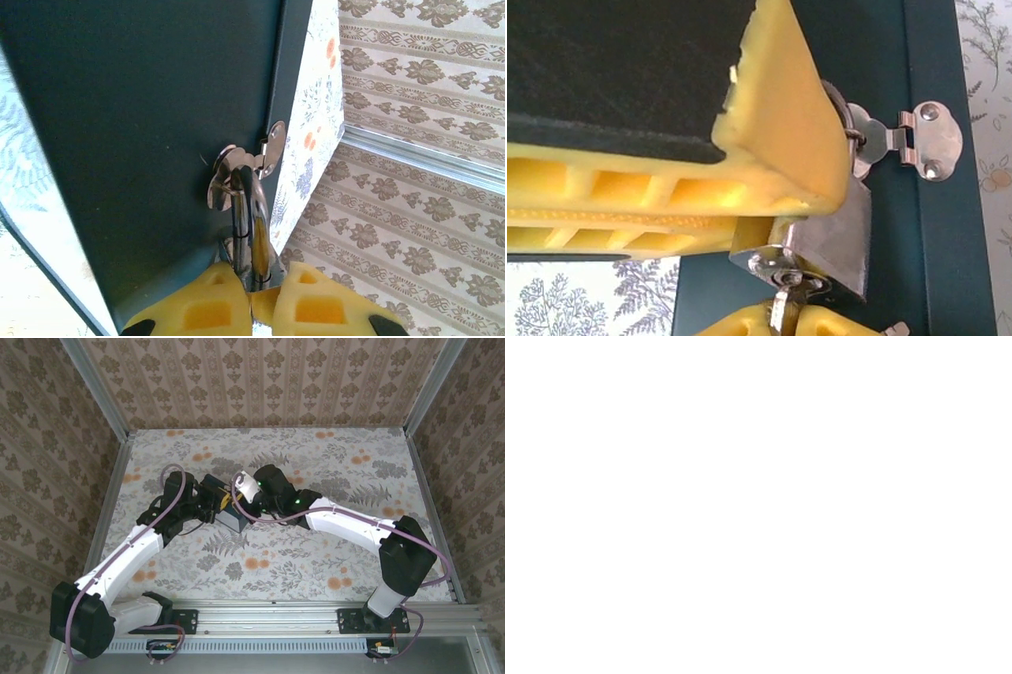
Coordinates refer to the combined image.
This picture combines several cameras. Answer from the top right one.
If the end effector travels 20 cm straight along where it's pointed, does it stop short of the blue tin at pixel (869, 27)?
No.
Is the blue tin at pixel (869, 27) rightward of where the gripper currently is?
Yes.
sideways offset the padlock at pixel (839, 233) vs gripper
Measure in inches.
Right by 0.4 in.
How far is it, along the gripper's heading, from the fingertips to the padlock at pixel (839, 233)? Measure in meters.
About 0.007 m.
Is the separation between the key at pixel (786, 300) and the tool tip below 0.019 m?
Yes.
